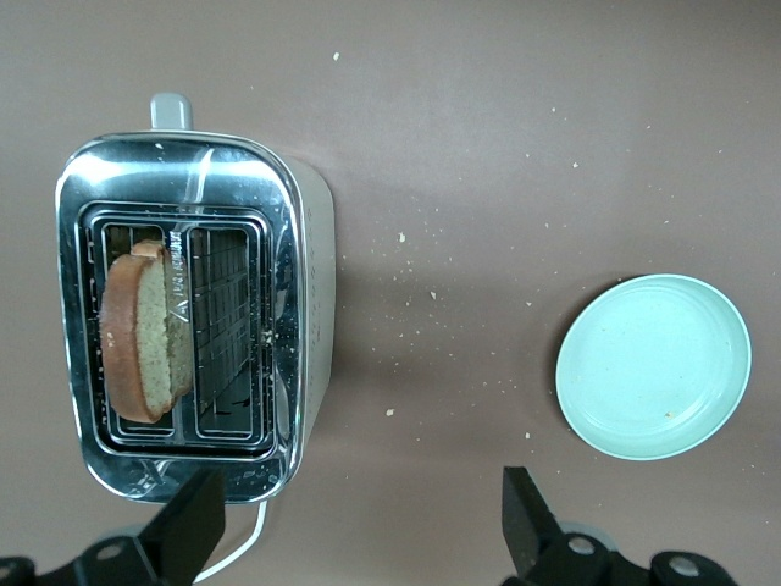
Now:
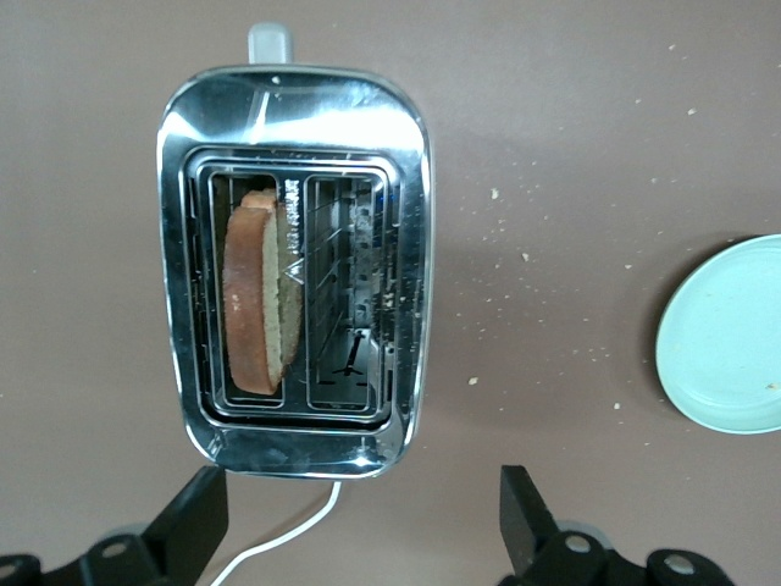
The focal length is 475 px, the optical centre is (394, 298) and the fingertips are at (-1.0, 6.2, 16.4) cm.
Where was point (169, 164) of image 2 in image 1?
[65, 216]
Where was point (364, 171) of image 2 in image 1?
[240, 223]
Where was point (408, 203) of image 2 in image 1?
[278, 251]
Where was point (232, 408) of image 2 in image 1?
[126, 437]
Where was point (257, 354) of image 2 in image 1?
[132, 385]
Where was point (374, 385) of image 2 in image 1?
[256, 414]
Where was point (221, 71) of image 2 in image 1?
[111, 138]
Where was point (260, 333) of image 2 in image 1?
[134, 367]
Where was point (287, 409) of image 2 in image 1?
[178, 437]
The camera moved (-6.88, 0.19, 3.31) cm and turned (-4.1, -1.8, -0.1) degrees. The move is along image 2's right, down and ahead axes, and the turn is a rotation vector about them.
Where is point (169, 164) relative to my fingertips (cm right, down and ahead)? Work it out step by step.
Same point in image 1: (65, 216)
Lens distortion: small
Corrected for the turn = (65, 216) rotated by (4.1, 1.8, 0.1) degrees = (82, 182)
Shift in x = 82 − 169 = -87 px
Pixels from centre = 82 − 394 = -312 px
Depth = (focal length × move right − pixels from centre × move ahead) ÷ shift = (475 × (-6.88) − (-312) × 3.31) ÷ (-87) = (-3268 − (-1032.72)) ÷ (-87) = -2235.28 ÷ (-87) = 25.7 cm
Right of the camera = (x − centre x) × depth ÷ focal length = (169 − 394) × 25.7 ÷ 475 = -12.2 cm
Down from the camera = (y − centre y) × depth ÷ focal length = (164 − 298) × 25.7 ÷ 475 = -7.3 cm
From the fingertips = (right, down, depth) − fingertips = (-12.2, -7.3, 25.7) − (-1.0, 6.2, 16.4) = (-11.2, -13.5, 9.3) cm
Between the fingers? no
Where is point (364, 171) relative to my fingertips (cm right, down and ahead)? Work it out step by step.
Same point in image 1: (240, 223)
Lens distortion: small
Corrected for the turn = (240, 223) rotated by (4.1, 1.8, 0.1) degrees = (254, 188)
Shift in x = 254 − 364 = -110 px
Pixels from centre = 254 − 394 = -140 px
Depth = (focal length × move right − pixels from centre × move ahead) ÷ shift = (475 × (-6.88) − (-140) × 3.31) ÷ (-110) = (-3268 − (-463.4)) ÷ (-110) = -2804.6 ÷ (-110) = 25.5 cm
Right of the camera = (x − centre x) × depth ÷ focal length = (364 − 394) × 25.5 ÷ 475 = -1.6 cm
Down from the camera = (y − centre y) × depth ÷ focal length = (171 − 298) × 25.5 ÷ 475 = -6.8 cm
From the fingertips = (right, down, depth) − fingertips = (-1.6, -6.8, 25.5) − (-1.0, 6.2, 16.4) = (-0.6, -13.0, 9.1) cm
Between the fingers? no
